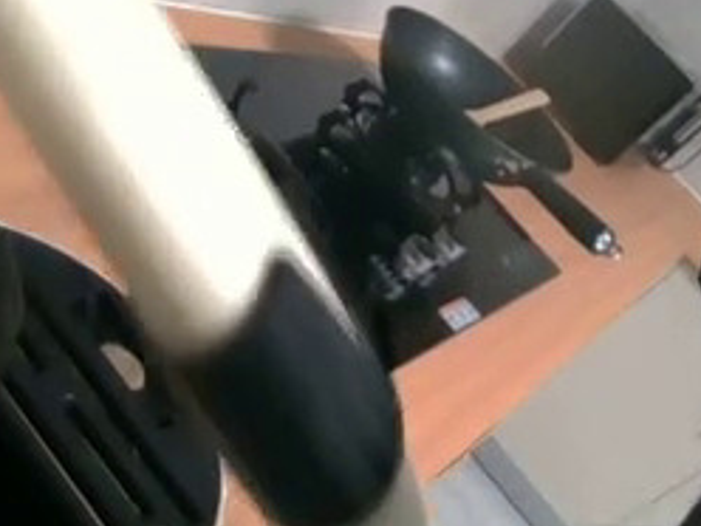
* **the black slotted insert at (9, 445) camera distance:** 9.5 inches.
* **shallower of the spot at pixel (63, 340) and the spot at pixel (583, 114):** The spot at pixel (63, 340).
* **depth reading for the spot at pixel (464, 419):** 34.3 inches.
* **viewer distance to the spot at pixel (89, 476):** 10.0 inches.
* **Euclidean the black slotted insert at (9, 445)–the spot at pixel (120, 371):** 2.1 inches.
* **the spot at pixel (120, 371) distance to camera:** 11.5 inches.
